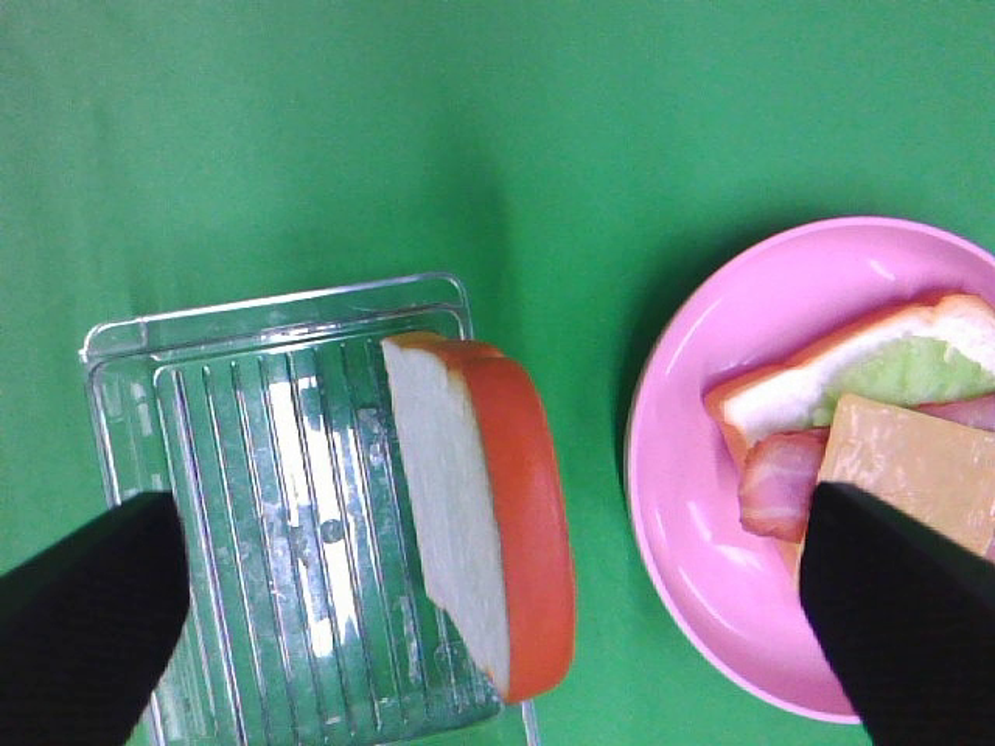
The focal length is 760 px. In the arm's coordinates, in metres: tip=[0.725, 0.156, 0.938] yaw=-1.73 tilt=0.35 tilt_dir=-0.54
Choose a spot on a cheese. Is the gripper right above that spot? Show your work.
Cheese: pixel (927, 465)
Where the gripper would land: (436, 428)
Error right in the picture: about 0.201 m
Error up in the picture: about -0.022 m
Picture right, in the arm's axes = (cos(yaw), sin(yaw)) = (cos(-1.73), sin(-1.73)) = (-0.159, -0.987)
Picture up, in the arm's axes = (-sin(yaw), cos(yaw)) = (0.987, -0.159)
Move = error right * picture right + error up * picture up = 0.201 * (-0.159, -0.987) + (-0.022) * (0.987, -0.159) = (-0.054, -0.195) m
Target = tip + move = (0.725, 0.156) + (-0.054, -0.195) = (0.671, -0.039) m
Distance to move = sqrt((-0.054)^2 + (-0.195)^2) = 0.202 m
Lined up (within 0.02 m)? 0.202 >= 0.02, so no
